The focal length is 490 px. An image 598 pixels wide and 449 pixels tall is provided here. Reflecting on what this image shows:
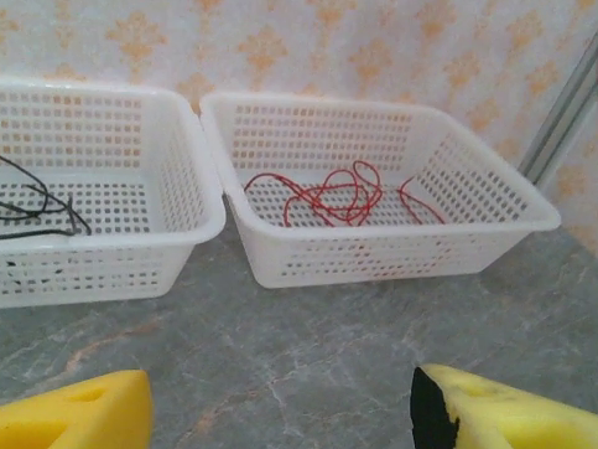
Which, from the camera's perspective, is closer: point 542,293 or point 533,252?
point 542,293

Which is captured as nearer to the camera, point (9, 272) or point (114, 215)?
point (9, 272)

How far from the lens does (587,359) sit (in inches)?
20.20

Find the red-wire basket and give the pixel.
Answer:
(378, 259)

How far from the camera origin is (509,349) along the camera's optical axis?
497 millimetres

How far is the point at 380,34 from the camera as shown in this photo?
59.6 centimetres

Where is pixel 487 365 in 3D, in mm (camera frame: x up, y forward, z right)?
(-133, 473, 178)

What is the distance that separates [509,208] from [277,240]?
30.8cm

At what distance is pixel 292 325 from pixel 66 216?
25.5 centimetres

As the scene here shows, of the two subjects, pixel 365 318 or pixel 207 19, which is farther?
pixel 207 19

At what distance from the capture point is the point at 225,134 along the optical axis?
1.914 feet

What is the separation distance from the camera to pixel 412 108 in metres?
0.667

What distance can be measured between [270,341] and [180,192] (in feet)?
0.548

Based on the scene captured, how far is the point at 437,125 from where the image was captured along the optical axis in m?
0.666

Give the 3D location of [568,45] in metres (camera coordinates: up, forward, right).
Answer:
(0.254, 0.701, 0.382)

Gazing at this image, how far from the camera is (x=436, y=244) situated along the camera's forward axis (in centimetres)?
47.7

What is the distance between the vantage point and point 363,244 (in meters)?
0.440

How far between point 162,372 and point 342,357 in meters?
0.157
